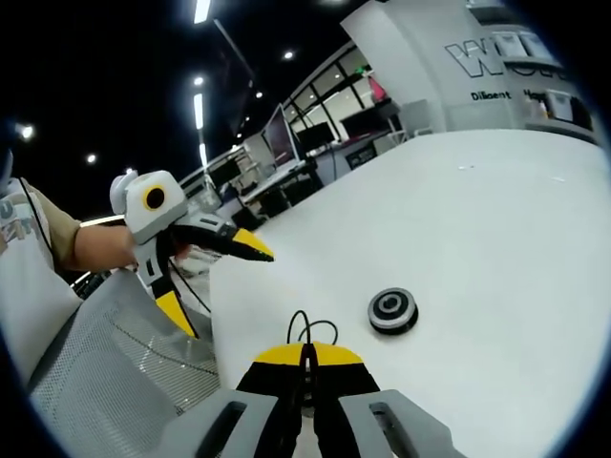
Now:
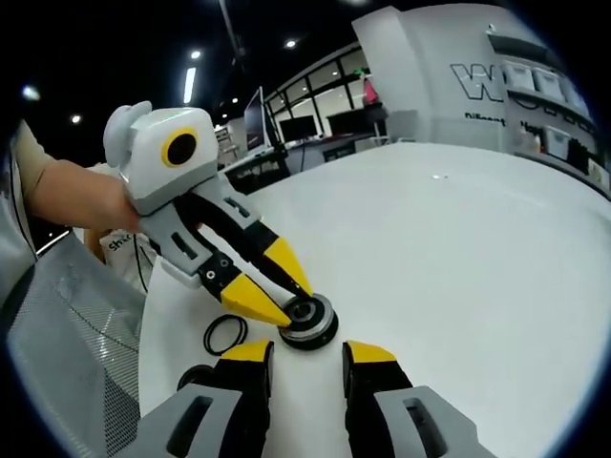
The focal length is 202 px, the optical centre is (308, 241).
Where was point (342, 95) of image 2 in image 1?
[349, 97]
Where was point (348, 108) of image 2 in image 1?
[359, 108]
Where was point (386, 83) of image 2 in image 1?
[389, 77]
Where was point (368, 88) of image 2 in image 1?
[374, 85]
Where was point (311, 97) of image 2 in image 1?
[320, 104]
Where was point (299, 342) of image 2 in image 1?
[390, 331]
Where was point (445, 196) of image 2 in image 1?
[475, 185]
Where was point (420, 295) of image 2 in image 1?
[474, 277]
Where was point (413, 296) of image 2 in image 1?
[469, 278]
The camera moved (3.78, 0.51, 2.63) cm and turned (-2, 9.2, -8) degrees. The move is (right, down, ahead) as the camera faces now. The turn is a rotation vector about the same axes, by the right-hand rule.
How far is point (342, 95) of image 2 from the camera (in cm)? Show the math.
In image 1: (349, 97)
Lens distortion: too large to triangulate
Depth by eye ≈ 279.0 cm
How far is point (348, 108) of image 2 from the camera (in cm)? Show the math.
In image 1: (359, 108)
Lens distortion: too large to triangulate
Depth by eye ≈ 285.1 cm
